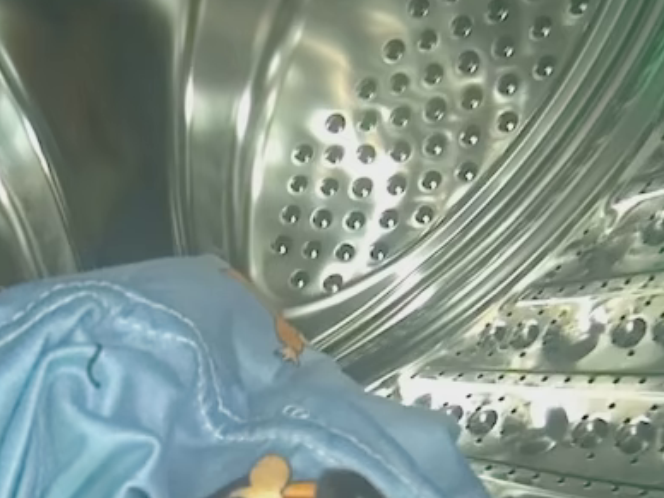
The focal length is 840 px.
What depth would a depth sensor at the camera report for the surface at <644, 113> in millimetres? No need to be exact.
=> About 360 mm from the camera.
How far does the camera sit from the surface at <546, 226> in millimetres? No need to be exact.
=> Approximately 378 mm.
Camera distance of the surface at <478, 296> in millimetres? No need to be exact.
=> 392 mm from the camera.
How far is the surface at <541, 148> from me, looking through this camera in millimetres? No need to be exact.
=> Looks like 376 mm.
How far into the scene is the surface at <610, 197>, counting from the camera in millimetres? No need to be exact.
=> I'd say 365 mm.
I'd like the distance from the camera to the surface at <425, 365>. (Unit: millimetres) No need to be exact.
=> The camera is 397 mm from the surface at <425, 365>.
